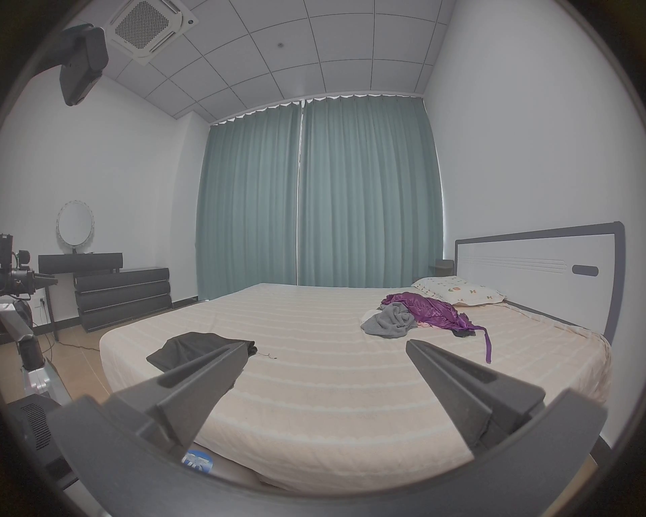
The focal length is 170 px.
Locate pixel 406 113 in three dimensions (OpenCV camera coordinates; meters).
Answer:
(1.103, -1.906, 1.732)

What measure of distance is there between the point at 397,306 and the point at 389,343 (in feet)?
0.596

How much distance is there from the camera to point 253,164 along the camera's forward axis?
2.095 metres

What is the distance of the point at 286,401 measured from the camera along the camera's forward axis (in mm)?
314

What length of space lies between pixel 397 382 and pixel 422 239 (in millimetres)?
1808

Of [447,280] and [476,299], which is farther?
[447,280]

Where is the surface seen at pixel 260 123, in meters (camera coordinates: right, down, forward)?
(-0.911, -1.979, 2.069)

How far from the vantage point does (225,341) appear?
1.699 feet

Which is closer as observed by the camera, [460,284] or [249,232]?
[460,284]

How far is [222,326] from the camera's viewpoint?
0.667m

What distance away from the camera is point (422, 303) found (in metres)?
0.728

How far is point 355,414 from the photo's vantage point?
276 millimetres

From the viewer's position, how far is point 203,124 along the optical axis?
2053 mm

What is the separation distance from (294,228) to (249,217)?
0.644 meters

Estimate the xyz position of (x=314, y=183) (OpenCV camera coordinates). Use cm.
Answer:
(-10.3, -88.7, 196.2)

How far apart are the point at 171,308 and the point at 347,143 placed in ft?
10.201

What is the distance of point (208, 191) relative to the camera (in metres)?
2.231

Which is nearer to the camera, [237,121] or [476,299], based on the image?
[476,299]

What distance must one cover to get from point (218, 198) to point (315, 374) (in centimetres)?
260.0

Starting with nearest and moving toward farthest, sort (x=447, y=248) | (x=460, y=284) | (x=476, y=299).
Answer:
(x=476, y=299) < (x=460, y=284) < (x=447, y=248)

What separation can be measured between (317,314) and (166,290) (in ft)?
7.271

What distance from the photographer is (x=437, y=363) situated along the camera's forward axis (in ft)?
0.207

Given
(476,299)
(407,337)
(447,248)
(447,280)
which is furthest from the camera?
(447,248)
